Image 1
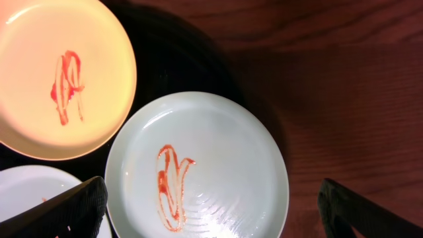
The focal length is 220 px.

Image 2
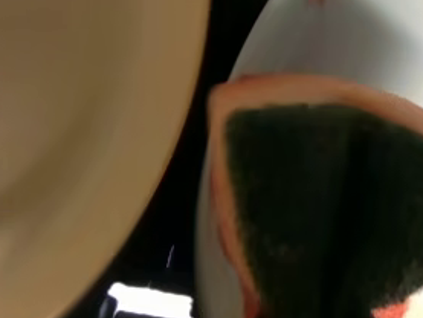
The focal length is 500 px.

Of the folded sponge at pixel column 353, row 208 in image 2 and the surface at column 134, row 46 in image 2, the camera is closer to the folded sponge at pixel column 353, row 208 in image 2.
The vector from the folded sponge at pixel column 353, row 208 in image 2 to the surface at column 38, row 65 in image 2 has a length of 7 centimetres.
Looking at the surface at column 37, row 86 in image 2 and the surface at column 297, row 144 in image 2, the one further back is the surface at column 37, row 86 in image 2.
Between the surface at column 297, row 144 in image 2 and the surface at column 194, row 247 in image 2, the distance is 5 centimetres.
